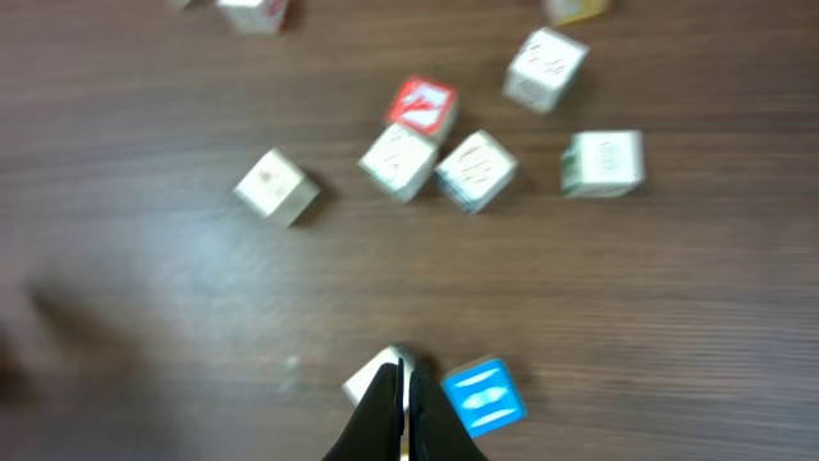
Question: From which side of the photo should a sideways-moving cover start so that the blue-T cube at <484, 397> stays visible longer than the pale cube at <277, 190>, left or right?
A. left
B. right
Answer: A.

Question: The pale cube at <277, 190> would end up on which side, left or right, if the picture were turned through 180°?
A. right
B. left
Answer: A.

